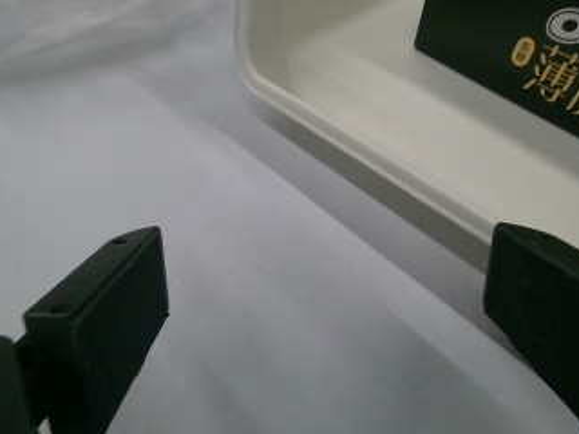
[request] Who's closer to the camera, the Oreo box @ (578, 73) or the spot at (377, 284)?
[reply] the spot at (377, 284)
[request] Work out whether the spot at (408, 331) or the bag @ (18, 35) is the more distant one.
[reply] the bag @ (18, 35)
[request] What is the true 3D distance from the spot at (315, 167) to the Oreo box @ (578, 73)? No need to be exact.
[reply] 11 cm
